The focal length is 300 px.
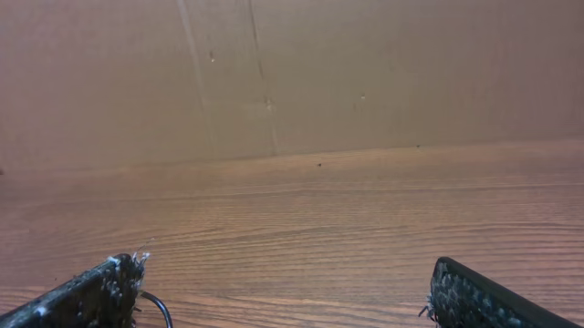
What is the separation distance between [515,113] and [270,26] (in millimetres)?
480

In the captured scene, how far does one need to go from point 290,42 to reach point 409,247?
41.6 cm

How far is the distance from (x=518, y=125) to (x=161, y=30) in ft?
2.35

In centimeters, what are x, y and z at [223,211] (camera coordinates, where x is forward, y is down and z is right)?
(48.6, 8.1, -10.9)

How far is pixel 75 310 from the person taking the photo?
67 mm

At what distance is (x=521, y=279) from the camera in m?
0.29

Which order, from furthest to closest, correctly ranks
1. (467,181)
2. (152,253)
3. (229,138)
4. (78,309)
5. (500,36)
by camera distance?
(229,138) > (500,36) > (467,181) > (152,253) > (78,309)

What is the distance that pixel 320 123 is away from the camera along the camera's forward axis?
0.62m

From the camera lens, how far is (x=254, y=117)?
0.64 metres

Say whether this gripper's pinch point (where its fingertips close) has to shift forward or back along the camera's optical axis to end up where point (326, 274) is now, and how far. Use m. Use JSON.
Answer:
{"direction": "forward", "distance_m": 0.237}

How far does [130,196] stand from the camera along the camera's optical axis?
590 mm

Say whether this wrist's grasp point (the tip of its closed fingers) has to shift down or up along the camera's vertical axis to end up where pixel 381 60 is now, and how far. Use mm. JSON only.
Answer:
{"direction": "up", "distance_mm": 224}

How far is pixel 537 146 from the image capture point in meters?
0.52

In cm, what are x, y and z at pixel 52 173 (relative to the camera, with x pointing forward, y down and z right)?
(79.1, 3.0, -64.0)

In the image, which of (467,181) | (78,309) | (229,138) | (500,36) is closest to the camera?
(78,309)

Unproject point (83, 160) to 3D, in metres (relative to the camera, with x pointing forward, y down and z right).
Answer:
(0.776, -0.005, -0.544)

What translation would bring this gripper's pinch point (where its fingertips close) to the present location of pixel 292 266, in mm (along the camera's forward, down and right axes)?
(257, 89, 4)

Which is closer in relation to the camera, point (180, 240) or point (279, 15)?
point (180, 240)

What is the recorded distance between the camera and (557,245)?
0.32 metres

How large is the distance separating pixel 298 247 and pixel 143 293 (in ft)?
0.63

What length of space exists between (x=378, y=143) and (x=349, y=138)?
0.06 metres

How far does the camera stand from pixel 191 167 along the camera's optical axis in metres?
0.68

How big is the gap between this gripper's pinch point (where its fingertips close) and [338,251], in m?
0.28

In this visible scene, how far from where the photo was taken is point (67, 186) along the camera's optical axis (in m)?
0.69

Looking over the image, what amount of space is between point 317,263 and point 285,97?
14.33 inches

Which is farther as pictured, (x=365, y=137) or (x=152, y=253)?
(x=365, y=137)
